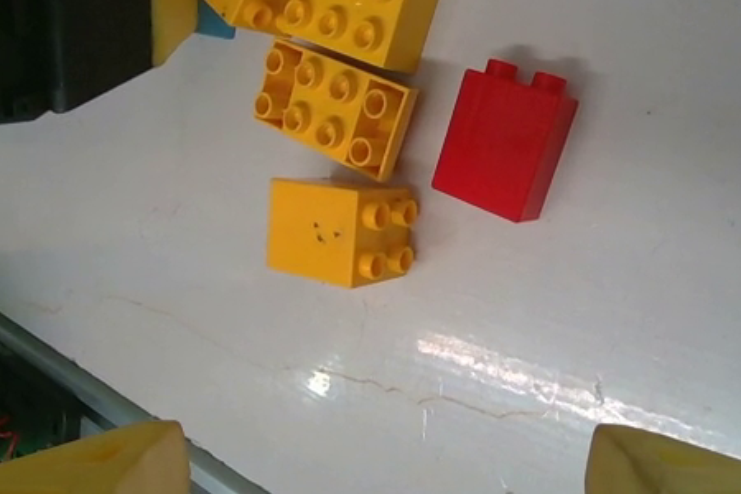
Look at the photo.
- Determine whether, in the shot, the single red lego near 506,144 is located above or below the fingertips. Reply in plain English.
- In the shot, the single red lego near 506,144 is above the fingertips.
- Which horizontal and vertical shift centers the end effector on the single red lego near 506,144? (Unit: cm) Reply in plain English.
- That's 3.4 cm to the right and 0.9 cm up.
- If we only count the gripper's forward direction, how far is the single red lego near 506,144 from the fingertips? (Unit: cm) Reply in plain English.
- The single red lego near 506,144: 11.0 cm.
